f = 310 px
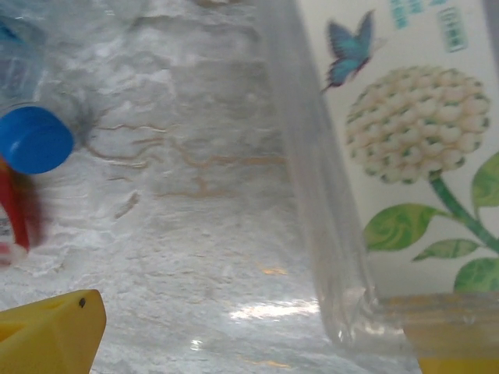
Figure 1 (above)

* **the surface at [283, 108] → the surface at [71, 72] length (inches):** 5
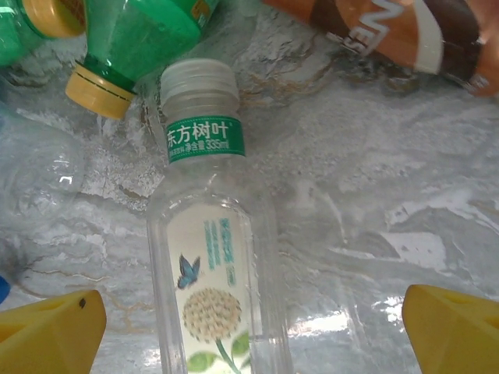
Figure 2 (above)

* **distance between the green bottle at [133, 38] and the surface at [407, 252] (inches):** 7
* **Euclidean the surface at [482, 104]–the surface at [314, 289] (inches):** 5
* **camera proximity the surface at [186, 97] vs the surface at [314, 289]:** surface at [186, 97]
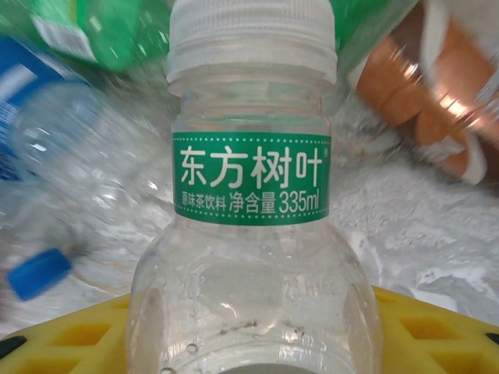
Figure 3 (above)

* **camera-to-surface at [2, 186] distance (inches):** 9
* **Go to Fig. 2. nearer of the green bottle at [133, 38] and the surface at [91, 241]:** green bottle at [133, 38]
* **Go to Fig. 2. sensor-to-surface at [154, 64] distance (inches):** 6
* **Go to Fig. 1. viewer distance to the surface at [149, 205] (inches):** 7
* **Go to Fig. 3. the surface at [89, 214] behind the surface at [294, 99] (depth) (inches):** 6
